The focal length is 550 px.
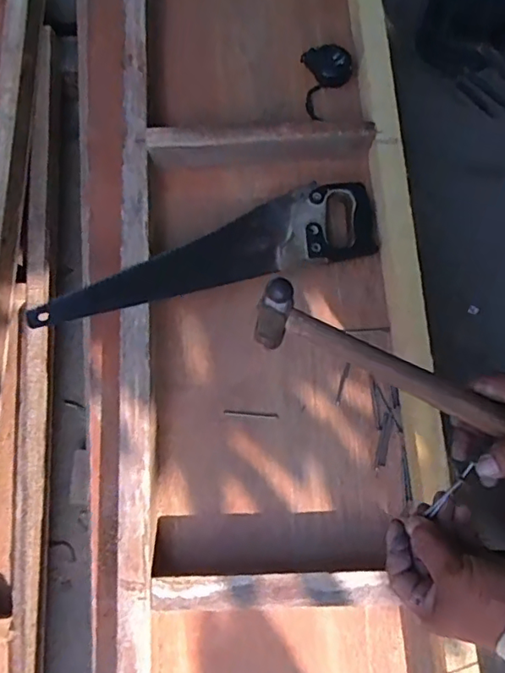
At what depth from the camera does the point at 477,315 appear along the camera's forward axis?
1122 millimetres

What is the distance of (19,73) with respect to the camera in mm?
1078

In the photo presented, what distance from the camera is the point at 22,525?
0.952 metres

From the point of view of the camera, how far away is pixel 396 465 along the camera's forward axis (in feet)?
2.377

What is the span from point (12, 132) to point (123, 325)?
566 mm

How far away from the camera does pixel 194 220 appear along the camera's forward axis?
84.5cm

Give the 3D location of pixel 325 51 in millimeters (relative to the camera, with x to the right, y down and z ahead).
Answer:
(113, -446, 879)

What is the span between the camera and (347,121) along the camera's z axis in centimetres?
82.5

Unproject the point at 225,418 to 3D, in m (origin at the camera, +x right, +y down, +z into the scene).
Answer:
(-0.036, 0.110, 0.734)

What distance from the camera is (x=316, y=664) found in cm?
65.2

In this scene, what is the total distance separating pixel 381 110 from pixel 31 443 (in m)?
0.812

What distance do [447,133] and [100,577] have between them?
3.817 ft

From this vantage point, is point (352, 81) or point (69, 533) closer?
point (352, 81)

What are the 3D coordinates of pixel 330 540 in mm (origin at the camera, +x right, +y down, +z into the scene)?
(99, 260, 695)

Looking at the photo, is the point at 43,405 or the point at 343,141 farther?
the point at 43,405

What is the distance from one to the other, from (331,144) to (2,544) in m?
0.888

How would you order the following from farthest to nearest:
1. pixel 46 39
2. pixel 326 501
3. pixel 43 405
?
pixel 46 39
pixel 43 405
pixel 326 501

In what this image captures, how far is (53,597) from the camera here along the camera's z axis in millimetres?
1001

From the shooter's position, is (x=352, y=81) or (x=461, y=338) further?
(x=461, y=338)

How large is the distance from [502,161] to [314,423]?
885 mm

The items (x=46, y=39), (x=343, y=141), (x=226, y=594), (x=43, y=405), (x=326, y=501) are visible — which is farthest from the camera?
(x=46, y=39)

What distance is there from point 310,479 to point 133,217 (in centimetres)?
42.8

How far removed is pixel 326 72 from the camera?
34.51 inches
